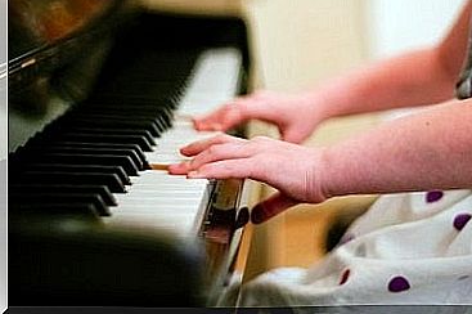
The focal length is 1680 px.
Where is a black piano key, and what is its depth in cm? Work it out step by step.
Pixel: (79, 158)
Opposite edges: (17, 153), (133, 164)
Size in pixels = sqrt((133 - 17)**2 + (164 - 153)**2) = 117 px
Actual size ~ 9.0 cm
Depth = focal length * actual size / size in pixels = 1680 * 9.0 / 117 = 129.2 cm
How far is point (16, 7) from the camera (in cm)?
136.1
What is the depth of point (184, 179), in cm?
123.9
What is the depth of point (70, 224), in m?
1.158
